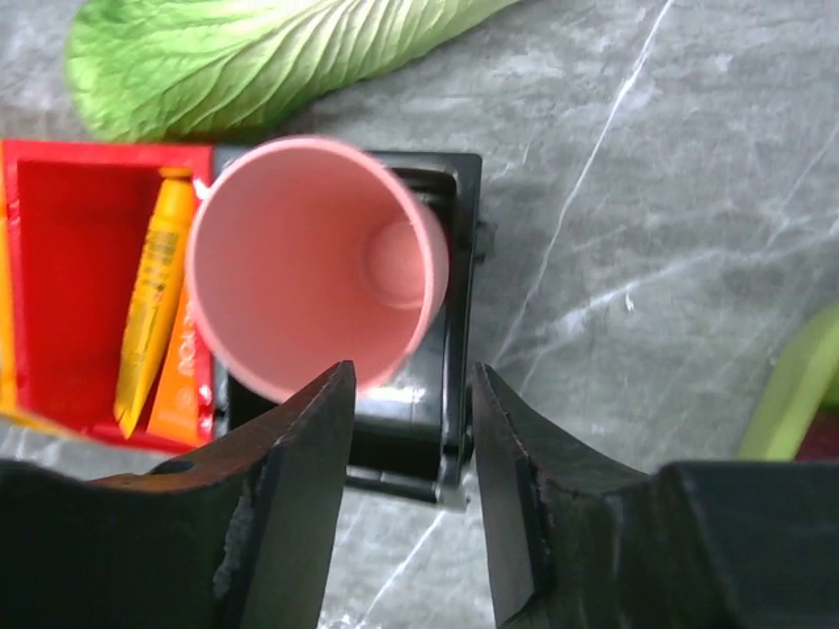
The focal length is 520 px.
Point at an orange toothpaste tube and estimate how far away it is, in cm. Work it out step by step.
Pixel: (155, 295)
Opposite edges: (132, 297), (176, 307)
Size in the image = sqrt((176 - 132)^2 + (307 - 297)^2) = 45 px
Actual size: about 2.7 cm
Depth = focal length * actual size / size in the image = 520 * 2.7 / 45 = 31.2 cm
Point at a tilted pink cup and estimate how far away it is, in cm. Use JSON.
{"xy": [308, 262], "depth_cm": 22.8}
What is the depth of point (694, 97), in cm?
25.0
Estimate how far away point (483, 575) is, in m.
0.312
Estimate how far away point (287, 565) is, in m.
0.082
